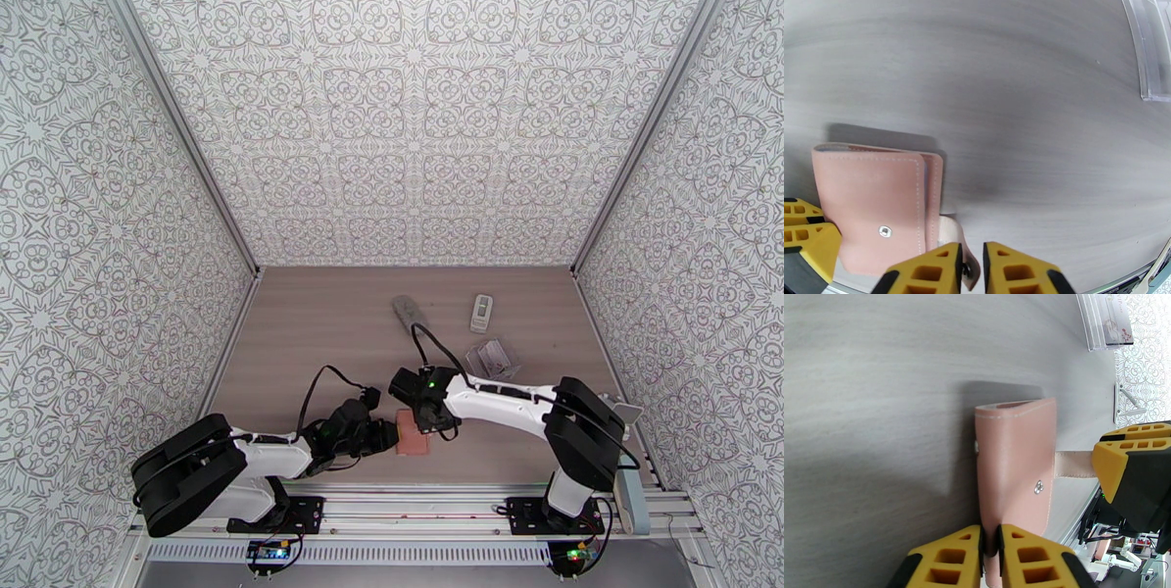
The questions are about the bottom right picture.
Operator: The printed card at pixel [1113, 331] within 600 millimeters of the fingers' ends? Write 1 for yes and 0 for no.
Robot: 1
